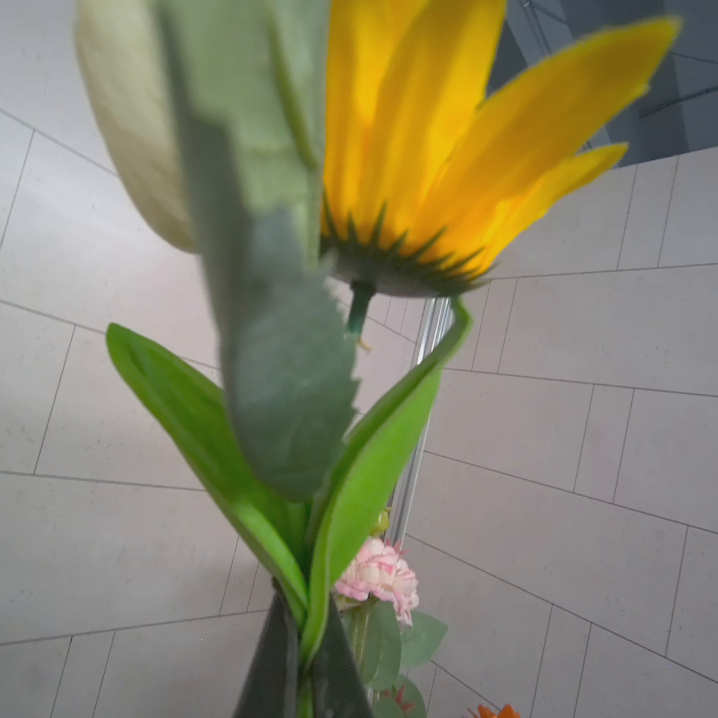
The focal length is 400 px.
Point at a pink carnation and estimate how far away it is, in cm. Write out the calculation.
Pixel: (379, 574)
Edge pixels: (376, 597), (399, 549)
Size in the image = sqrt((399 - 376)**2 + (597 - 549)**2) = 53 px
Physical size ~ 3.6 cm
Depth = focal length * physical size / size in the image = 400 * 3.6 / 53 = 27.2 cm
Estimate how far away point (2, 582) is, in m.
0.32
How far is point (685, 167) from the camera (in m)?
0.45
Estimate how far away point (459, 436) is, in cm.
56.6
